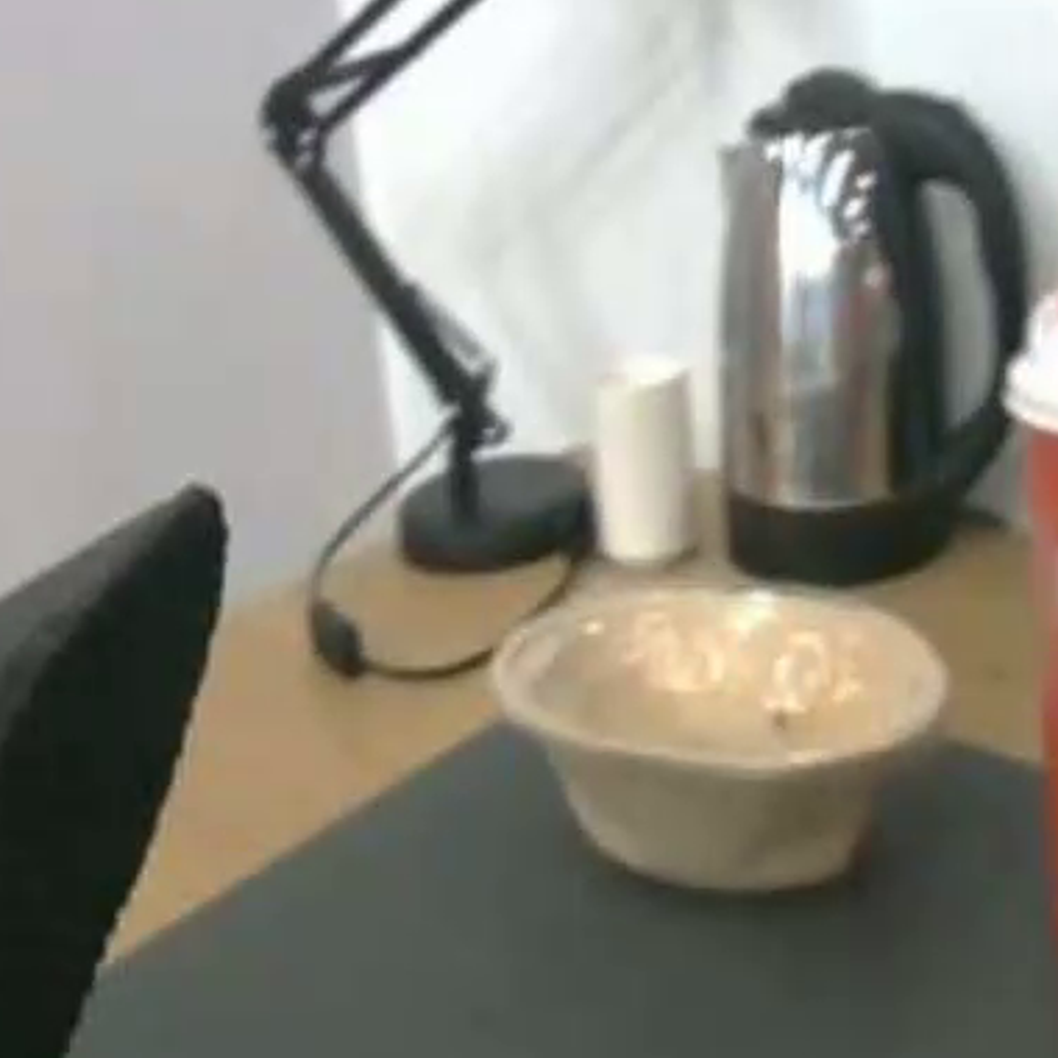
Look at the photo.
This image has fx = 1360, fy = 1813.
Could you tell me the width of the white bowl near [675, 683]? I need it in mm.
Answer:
161 millimetres.
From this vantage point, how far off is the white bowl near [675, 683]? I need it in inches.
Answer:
26.5 inches.
